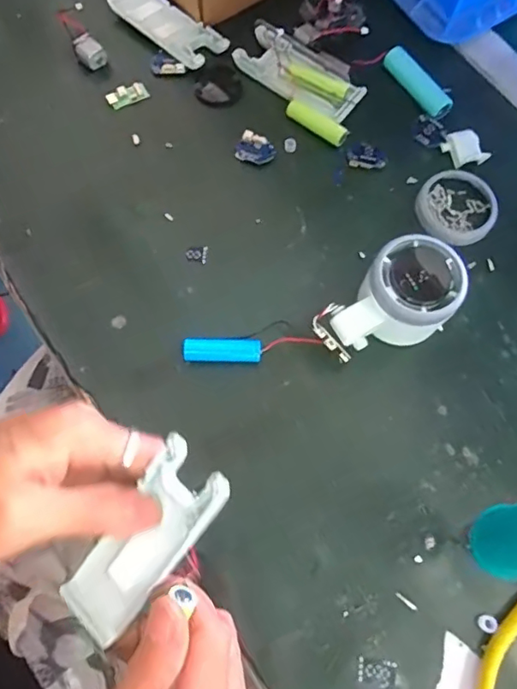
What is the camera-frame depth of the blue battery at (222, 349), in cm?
35.9
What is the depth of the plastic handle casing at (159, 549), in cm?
27.1
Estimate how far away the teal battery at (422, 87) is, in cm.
42.8
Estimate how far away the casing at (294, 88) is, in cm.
43.1
